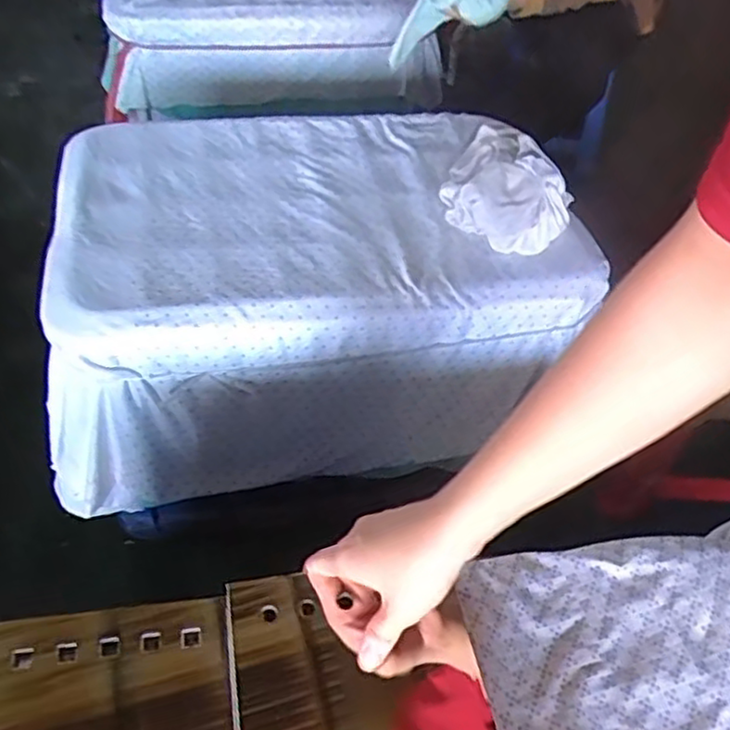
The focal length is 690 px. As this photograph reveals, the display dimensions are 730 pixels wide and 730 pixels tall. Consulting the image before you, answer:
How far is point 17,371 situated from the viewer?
1.064 metres

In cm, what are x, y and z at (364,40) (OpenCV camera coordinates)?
(-0.1, -60.5, 128.7)

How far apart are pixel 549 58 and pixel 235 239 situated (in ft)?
3.104

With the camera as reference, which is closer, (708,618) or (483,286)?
(708,618)

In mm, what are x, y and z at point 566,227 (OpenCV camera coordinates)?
(232, -159, 796)

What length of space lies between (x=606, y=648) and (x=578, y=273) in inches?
16.04

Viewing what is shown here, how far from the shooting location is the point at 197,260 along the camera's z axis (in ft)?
2.387

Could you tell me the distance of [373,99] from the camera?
1.349 metres

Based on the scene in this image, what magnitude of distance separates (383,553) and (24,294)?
0.907 metres

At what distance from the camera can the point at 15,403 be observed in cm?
105.0

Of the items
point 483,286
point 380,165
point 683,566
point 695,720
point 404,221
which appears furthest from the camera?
point 380,165

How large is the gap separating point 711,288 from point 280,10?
113.1cm

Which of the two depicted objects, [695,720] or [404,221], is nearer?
[695,720]

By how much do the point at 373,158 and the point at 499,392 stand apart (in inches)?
13.91

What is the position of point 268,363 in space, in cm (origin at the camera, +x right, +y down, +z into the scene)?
(-10.0, -0.1, 71.3)

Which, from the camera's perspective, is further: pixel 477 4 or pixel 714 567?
pixel 477 4

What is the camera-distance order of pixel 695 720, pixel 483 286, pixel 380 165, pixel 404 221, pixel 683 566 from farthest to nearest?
pixel 380 165 → pixel 404 221 → pixel 483 286 → pixel 683 566 → pixel 695 720

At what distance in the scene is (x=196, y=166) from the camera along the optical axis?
0.845m

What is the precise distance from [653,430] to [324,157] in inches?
25.82

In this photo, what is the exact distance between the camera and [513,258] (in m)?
0.788

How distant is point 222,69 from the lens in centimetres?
122.8

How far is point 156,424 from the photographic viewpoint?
0.732m

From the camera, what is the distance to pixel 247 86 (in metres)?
1.257
